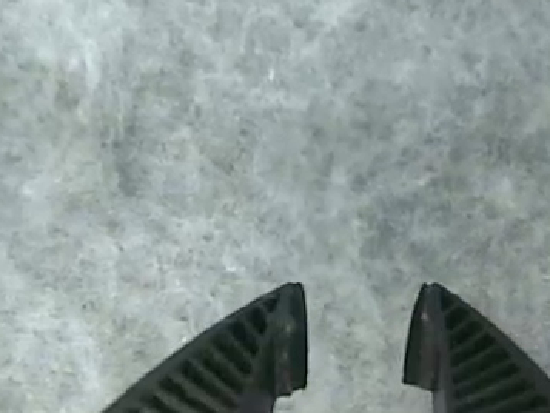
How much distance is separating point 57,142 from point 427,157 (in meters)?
0.073

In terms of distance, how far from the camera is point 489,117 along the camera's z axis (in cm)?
13.3

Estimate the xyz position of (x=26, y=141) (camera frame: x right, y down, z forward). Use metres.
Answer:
(-0.049, -0.013, 0.144)

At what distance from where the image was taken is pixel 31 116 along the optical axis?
14.3cm

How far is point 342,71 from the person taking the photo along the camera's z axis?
134 mm

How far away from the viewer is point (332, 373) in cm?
14.8

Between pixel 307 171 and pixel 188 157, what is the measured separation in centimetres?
2.4

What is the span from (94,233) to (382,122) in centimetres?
6.3

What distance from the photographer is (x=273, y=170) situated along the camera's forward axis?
0.458ft

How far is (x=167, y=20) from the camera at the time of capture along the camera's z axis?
0.136 meters

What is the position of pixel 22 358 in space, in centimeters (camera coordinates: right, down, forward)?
(-5.3, 3.2, 15.4)

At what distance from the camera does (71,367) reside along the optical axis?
153mm

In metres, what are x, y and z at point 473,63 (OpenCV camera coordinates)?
(0.038, -0.027, 0.131)

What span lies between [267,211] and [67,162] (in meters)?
0.041

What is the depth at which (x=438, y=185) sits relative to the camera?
137mm

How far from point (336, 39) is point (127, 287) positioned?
0.066 m

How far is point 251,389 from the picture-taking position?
0.337 ft

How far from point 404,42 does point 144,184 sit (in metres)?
0.059
